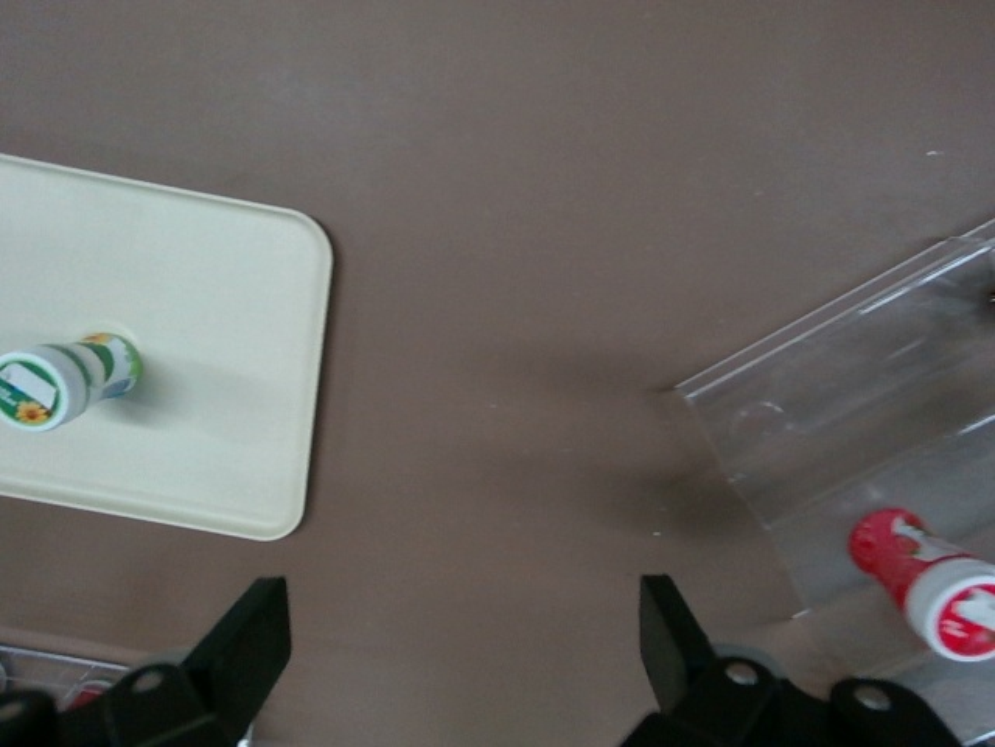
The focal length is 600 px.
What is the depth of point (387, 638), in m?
0.529
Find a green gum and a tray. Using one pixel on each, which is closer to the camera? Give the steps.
Green gum: pixel (61, 383), depth: about 38.6 cm
Tray: pixel (216, 310), depth: about 45.7 cm
Compare the depths: 38.6 < 45.7
Closer: green gum
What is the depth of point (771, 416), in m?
0.473
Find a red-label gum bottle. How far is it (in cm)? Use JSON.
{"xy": [930, 571], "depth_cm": 32.7}
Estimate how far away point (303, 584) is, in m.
0.516
